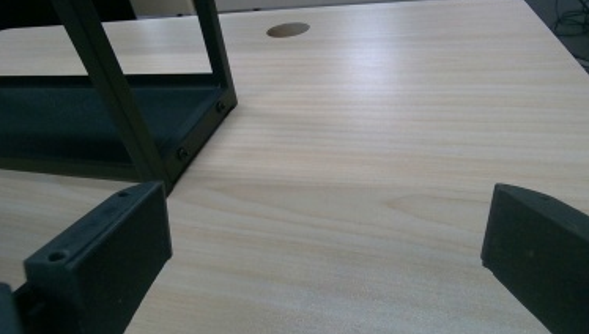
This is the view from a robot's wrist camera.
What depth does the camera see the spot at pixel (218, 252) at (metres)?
0.092
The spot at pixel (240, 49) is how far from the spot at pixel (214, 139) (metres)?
0.093
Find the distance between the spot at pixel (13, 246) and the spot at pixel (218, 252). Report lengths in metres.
0.064
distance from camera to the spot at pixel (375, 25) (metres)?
0.212
